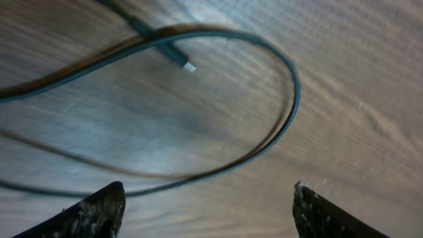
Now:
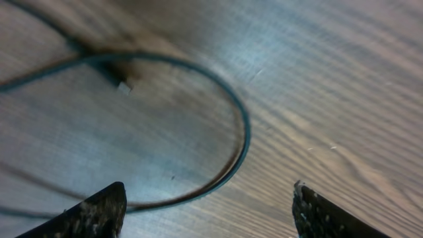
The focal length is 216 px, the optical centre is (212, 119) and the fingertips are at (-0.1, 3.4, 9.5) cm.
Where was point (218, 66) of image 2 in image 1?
[271, 37]
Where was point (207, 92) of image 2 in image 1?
[259, 63]
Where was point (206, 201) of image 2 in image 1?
[252, 163]
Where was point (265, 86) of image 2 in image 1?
[310, 54]
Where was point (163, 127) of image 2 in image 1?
[217, 101]
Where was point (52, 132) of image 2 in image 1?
[112, 117]
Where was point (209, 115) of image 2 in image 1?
[259, 85]
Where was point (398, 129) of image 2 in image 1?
[415, 83]
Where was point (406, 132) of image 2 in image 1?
[421, 85]
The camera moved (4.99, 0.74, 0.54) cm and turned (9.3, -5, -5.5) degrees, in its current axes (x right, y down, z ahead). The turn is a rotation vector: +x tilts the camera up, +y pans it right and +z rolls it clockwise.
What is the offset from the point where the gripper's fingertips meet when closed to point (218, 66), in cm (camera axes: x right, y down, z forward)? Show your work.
Match in image 1: (271, 37)
Lens distortion: small
With the camera's turn undone = (271, 37) rotated by (-9.3, 5, 5.5) degrees = (295, 80)
Shift in x = 295 − 218 = 77 px
Pixels from centre = 295 − 212 = 83 px
Depth = (focal length × move right − pixels from centre × move ahead) / shift = (216 × 4.99 − 83 × 0.54) / 77 = (1077.84 − 44.82) / 77 = 1033.02 / 77 = 13.4 cm
Right of the camera = (x − centre x) × depth / focal length = (218 − 212) × 13.4 / 216 = 0.4 cm
Down from the camera = (y − centre y) × depth / focal length = (66 − 119) × 13.4 / 216 = -3.3 cm
From the fingertips = (right, down, depth) − fingertips = (0.4, -3.3, 13.4) − (-0.1, 3.4, 9.5) = (0.5, -6.7, 3.9) cm
Between the fingers? no
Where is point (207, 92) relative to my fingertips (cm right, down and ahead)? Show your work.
Match in image 1: (259, 63)
Lens distortion: small
With the camera's turn undone = (259, 63) rotated by (-9.3, 5, 5.5) degrees = (281, 104)
Shift in x = 281 − 207 = 74 px
Pixels from centre = 281 − 212 = 69 px
Depth = (focal length × move right − pixels from centre × move ahead) / shift = (216 × 4.99 − 69 × 0.54) / 74 = (1077.84 − 37.26) / 74 = 1040.58 / 74 = 14.1 cm
Right of the camera = (x − centre x) × depth / focal length = (207 − 212) × 14.1 / 216 = -0.3 cm
Down from the camera = (y − centre y) × depth / focal length = (92 − 119) × 14.1 / 216 = -1.8 cm
From the fingertips = (right, down, depth) − fingertips = (-0.3, -1.8, 14.1) − (-0.1, 3.4, 9.5) = (-0.2, -5.2, 4.6) cm
Between the fingers? no
